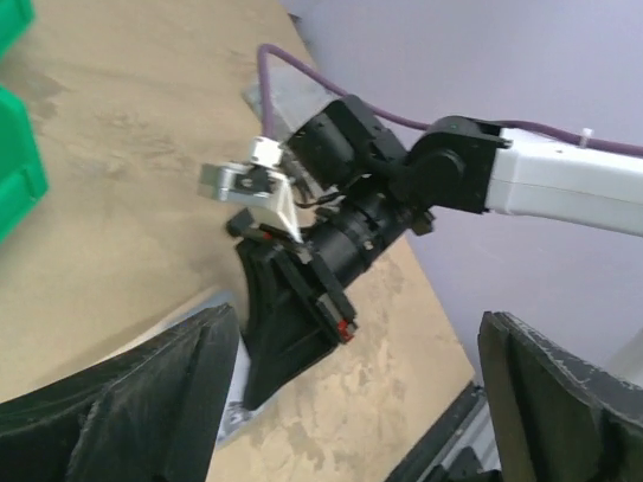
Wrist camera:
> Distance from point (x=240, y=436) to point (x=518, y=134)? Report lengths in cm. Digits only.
31.5
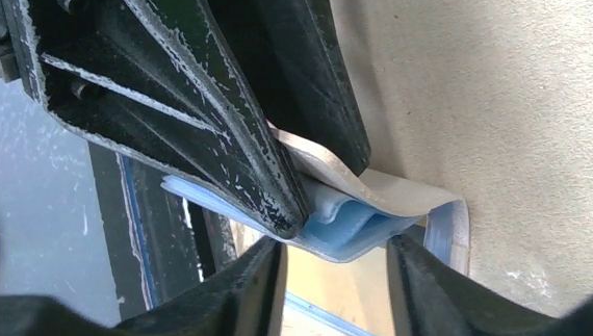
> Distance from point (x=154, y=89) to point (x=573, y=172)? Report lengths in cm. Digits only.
13.1
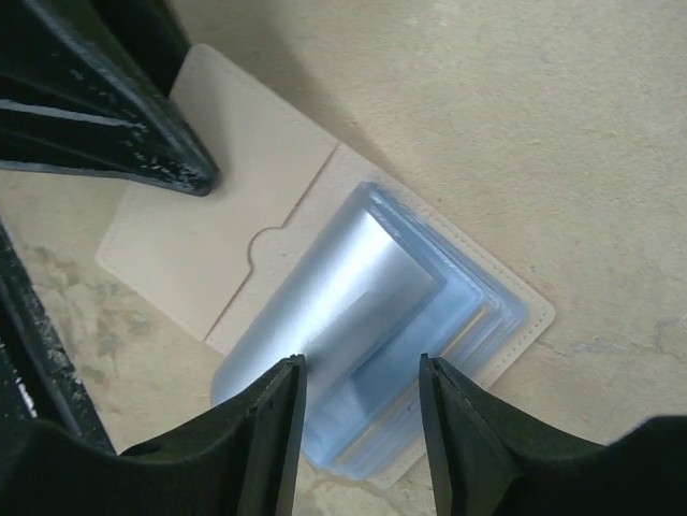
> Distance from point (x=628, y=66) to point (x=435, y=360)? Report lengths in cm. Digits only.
11.4
